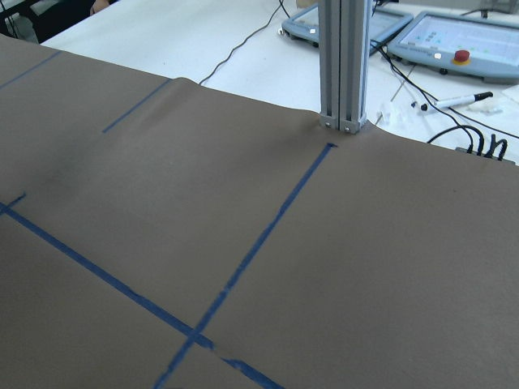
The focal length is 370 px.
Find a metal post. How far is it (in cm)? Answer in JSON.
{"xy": [343, 18], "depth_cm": 46.0}
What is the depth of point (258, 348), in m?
0.387
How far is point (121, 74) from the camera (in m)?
0.842
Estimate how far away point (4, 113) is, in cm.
80.3
